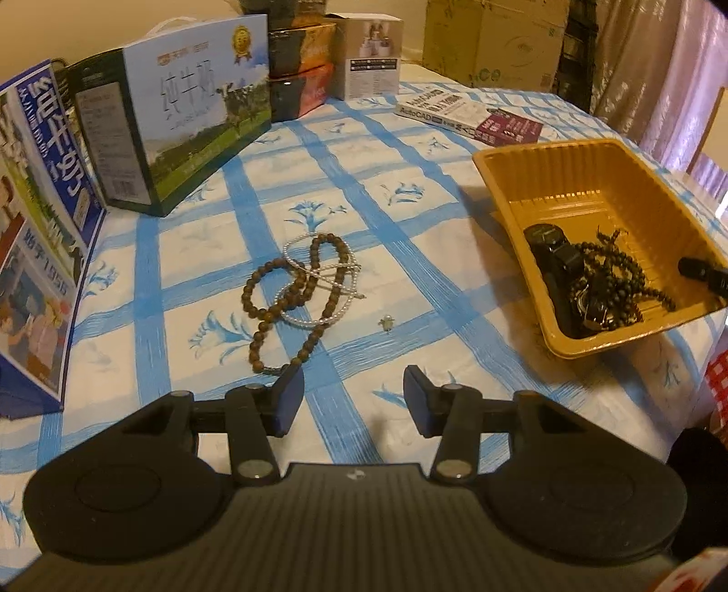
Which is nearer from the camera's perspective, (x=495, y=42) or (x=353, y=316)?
(x=353, y=316)

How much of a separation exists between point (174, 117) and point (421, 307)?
32.1 cm

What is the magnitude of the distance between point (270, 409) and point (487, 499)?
6.3 cm

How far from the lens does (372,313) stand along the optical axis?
257mm

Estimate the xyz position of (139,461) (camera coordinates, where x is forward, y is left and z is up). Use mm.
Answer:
(53, 44, -36)

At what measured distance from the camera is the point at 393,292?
273mm

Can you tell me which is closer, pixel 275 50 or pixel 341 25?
pixel 275 50

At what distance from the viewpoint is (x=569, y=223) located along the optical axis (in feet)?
1.076

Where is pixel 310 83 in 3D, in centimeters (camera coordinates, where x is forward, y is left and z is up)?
(51.3, 7.8, 36.0)

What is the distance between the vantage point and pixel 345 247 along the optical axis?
0.987 feet

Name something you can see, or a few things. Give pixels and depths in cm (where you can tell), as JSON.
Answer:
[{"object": "blue-checked tablecloth", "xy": [410, 283], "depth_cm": 28.2}, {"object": "pearl strand", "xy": [319, 273]}, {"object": "dark bead strand", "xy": [614, 273]}, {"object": "small loose charm", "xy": [386, 322], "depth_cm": 25.2}, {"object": "brown bead necklace", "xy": [260, 314]}, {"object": "black watch", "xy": [548, 248], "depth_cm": 26.9}]

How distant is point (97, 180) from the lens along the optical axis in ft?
1.068

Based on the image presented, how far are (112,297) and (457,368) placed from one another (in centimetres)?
30.2

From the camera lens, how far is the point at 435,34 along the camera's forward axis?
80.9 cm

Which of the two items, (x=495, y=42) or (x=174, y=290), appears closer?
(x=174, y=290)

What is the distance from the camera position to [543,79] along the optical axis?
0.837m

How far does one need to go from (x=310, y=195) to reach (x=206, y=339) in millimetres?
199

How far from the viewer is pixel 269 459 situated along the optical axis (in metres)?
0.062
